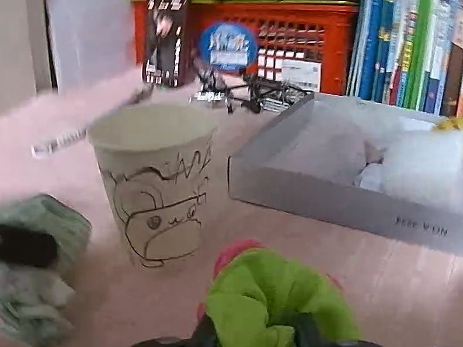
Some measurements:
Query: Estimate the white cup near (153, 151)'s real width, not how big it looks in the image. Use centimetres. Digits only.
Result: 6.1
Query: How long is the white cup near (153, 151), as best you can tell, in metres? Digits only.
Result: 0.102
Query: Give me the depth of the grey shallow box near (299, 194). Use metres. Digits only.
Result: 0.319
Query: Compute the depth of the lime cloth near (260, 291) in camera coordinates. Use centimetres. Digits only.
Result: 12.9
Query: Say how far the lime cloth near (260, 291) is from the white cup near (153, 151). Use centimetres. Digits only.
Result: 12.0
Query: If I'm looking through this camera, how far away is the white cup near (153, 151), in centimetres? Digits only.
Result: 22.0
